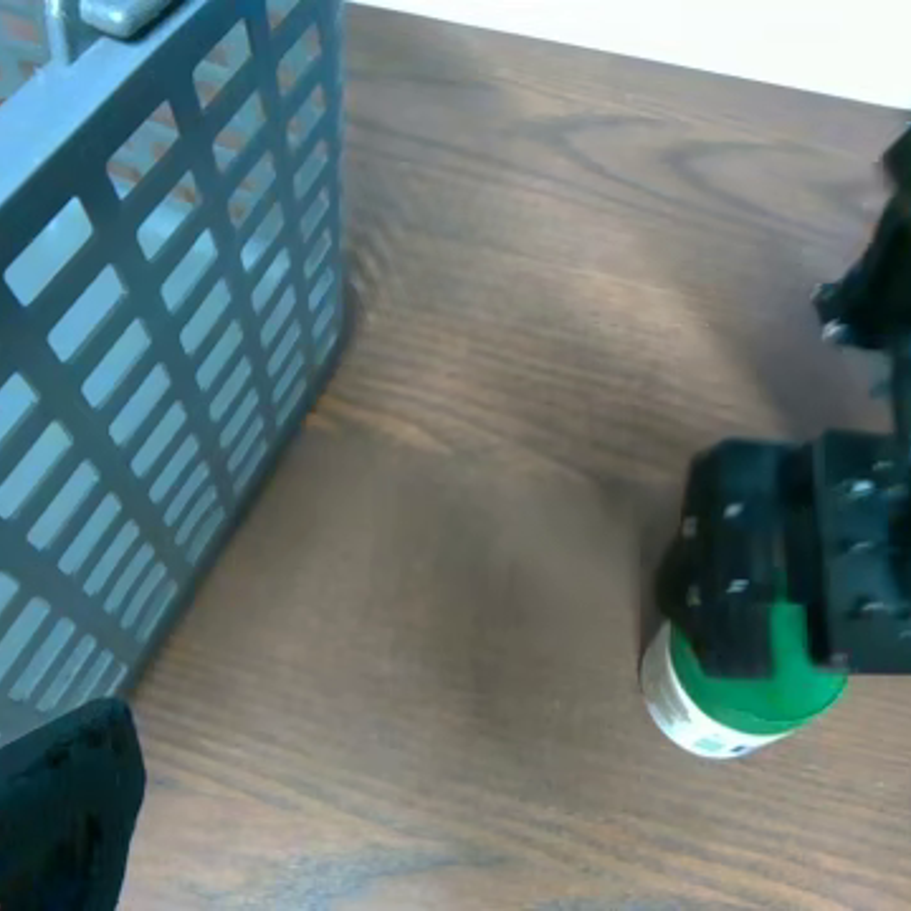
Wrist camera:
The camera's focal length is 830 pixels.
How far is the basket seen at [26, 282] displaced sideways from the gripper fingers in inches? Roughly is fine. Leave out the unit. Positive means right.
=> -4
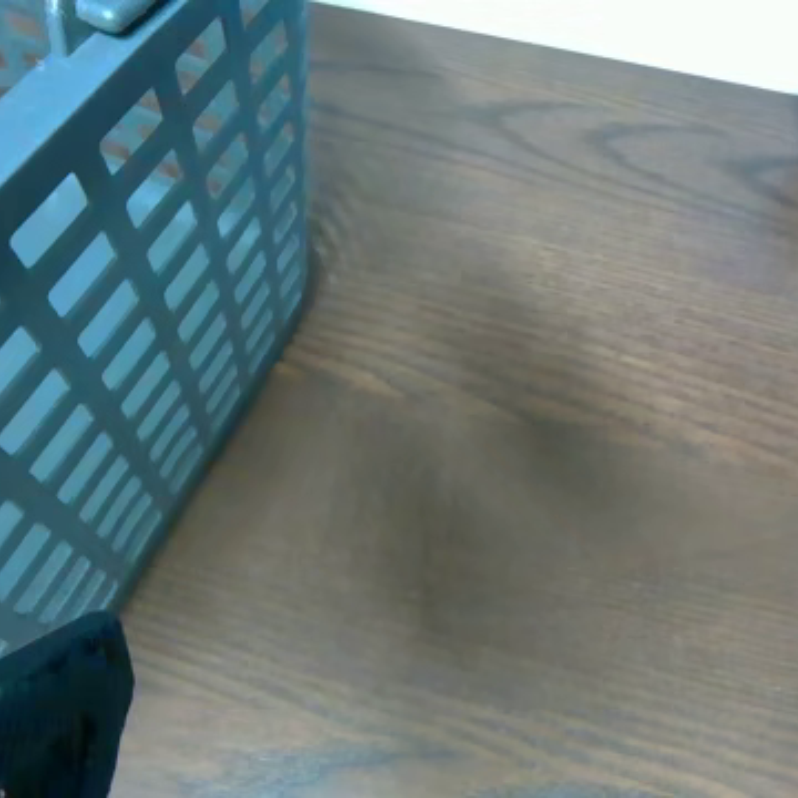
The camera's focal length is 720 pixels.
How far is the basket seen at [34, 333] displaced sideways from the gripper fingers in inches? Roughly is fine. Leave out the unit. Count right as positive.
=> -5
